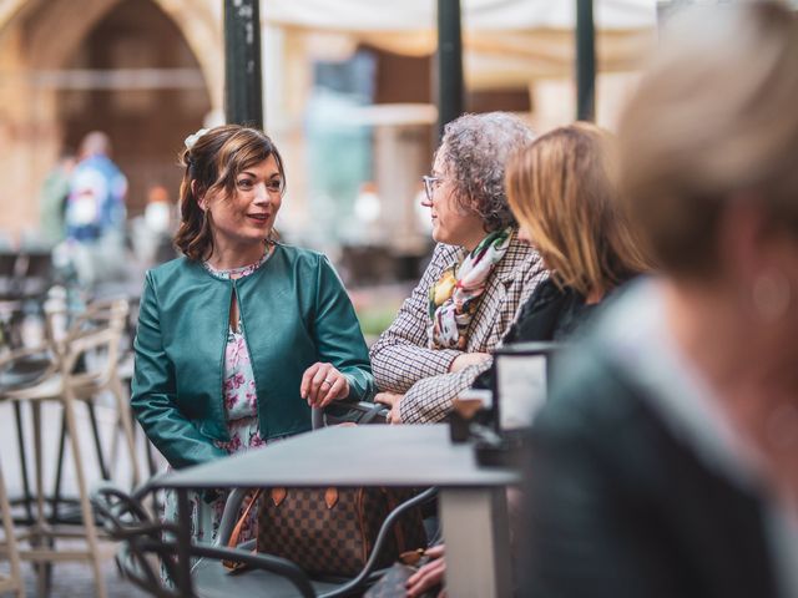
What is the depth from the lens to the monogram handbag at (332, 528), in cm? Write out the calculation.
Opposite edges: (230, 539), (427, 537)
Physical size across the view ~ 39.9 cm
Apparent size = sqrt((427 - 230)**2 + (539 - 537)**2) = 197 px
Focal length ~ 2150 px
Depth = focal length * physical size / apparent size = 2150 * 39.9 / 197 = 435.5 cm
